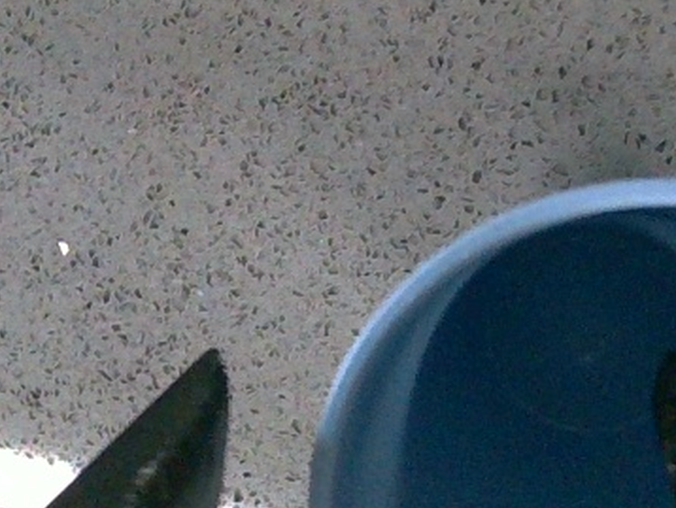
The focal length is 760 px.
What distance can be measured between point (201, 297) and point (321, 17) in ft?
0.261

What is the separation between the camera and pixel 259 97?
7.69 inches

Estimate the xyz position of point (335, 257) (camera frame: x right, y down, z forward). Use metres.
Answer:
(-0.001, 0.001, 0.193)

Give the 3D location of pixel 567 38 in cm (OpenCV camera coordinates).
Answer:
(5.6, -5.2, 17.8)

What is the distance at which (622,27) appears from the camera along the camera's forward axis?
0.575 feet

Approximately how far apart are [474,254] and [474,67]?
0.384ft

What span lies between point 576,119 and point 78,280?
139 millimetres

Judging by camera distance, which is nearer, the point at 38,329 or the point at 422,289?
the point at 422,289

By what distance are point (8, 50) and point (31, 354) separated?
0.086 meters

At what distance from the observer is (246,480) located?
0.203m

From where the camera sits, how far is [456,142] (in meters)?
0.185

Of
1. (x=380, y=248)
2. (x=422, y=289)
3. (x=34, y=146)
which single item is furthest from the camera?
(x=34, y=146)

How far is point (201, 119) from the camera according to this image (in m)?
0.199

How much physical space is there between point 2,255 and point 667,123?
18.0 cm

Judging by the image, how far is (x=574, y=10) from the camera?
0.178 m

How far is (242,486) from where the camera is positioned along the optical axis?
0.668 feet

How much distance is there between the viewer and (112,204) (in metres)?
0.207

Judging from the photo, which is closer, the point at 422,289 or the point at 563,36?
the point at 422,289

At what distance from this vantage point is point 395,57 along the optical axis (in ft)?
0.615

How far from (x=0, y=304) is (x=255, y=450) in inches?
3.31

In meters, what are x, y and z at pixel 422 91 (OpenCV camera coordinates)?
(0.021, -0.041, 0.187)

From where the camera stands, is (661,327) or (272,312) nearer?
(661,327)

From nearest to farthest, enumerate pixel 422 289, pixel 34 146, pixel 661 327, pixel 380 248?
pixel 422 289 < pixel 661 327 < pixel 380 248 < pixel 34 146
